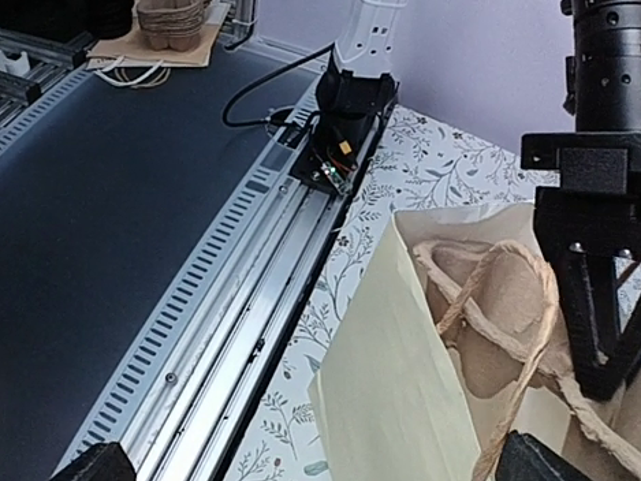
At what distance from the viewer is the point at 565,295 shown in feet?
0.547

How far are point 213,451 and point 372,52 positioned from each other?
0.442 metres

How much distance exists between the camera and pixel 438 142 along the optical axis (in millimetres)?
704

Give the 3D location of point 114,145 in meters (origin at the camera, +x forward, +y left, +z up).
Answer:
(0.580, 0.279, 0.128)

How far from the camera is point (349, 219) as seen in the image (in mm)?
576

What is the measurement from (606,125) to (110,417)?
17.01 inches

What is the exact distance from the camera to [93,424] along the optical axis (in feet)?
1.219

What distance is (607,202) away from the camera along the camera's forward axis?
0.145 metres

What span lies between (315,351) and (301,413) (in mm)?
67

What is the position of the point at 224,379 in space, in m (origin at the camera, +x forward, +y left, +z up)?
(0.427, 0.091, -0.133)

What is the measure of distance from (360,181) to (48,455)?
49.4 cm

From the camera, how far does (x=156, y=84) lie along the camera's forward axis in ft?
2.211

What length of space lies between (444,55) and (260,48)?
1.059 ft

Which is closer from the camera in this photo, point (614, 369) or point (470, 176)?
point (614, 369)

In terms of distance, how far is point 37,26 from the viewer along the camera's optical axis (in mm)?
2031

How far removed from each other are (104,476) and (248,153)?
0.555 meters

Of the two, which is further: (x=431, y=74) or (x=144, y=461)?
(x=431, y=74)

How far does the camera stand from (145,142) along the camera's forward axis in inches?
23.39

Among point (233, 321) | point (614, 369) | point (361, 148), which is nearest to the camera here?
point (614, 369)

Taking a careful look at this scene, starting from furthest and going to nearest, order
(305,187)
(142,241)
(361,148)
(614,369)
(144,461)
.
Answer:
(361,148)
(305,187)
(142,241)
(144,461)
(614,369)

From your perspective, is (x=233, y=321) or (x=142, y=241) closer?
(x=233, y=321)

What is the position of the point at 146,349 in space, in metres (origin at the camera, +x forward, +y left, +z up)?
(0.428, 0.170, -0.107)

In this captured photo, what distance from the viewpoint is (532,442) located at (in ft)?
0.287
